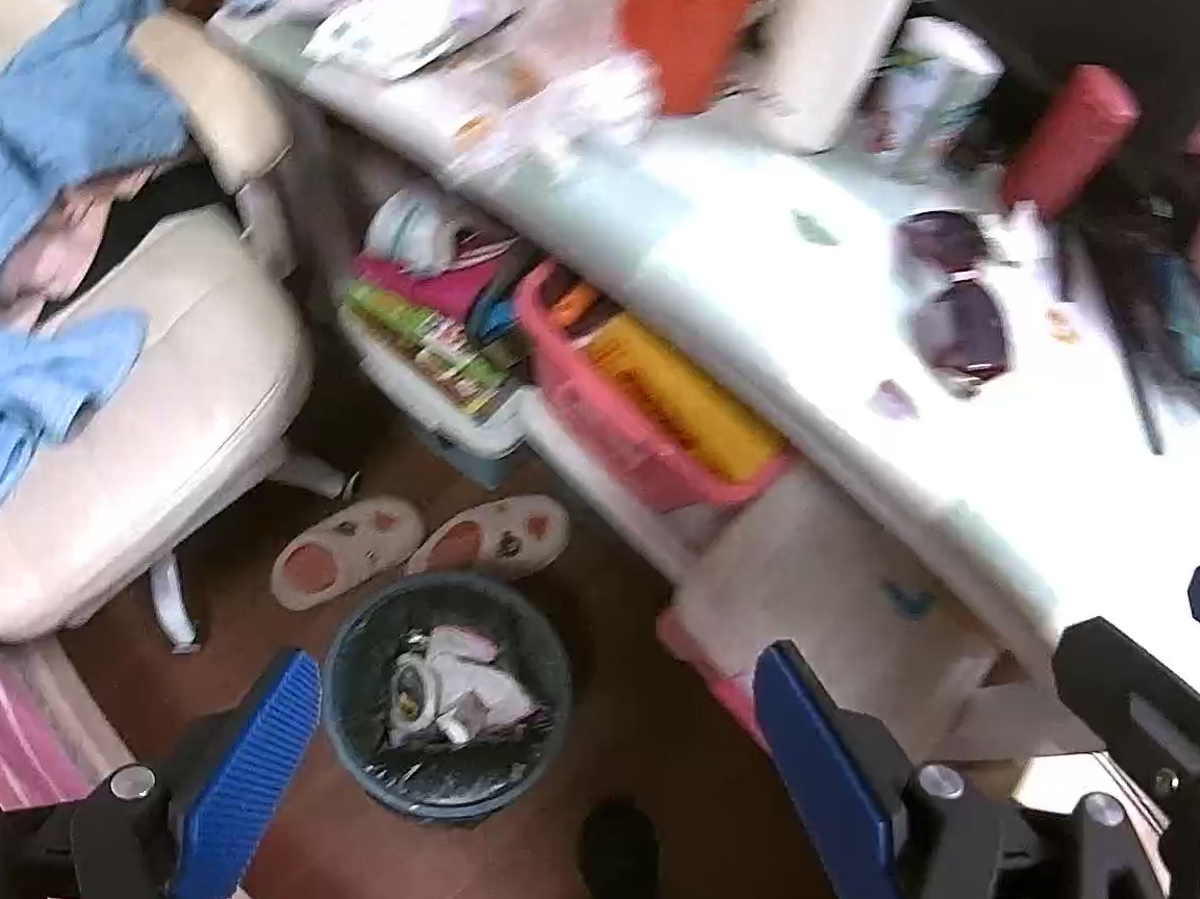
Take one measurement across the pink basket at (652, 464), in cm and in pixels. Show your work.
Real size ≈ 24.3 cm
Edge pixels: (518, 317), (744, 502)
Size in the image = √((744 - 518)² + (502 - 317)²) = 292 px
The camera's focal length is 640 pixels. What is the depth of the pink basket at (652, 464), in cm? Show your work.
Distance from the camera = focal length · real size / size in the image = 640 · 24.3 / 292 = 53.3 cm
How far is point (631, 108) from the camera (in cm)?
31.1
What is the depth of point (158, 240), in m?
0.62
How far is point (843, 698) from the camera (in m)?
0.45
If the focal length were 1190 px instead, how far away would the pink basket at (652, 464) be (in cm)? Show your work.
Distance from the camera = focal length · real size / size in the image = 1190 · 24.3 / 292 = 99.0 cm
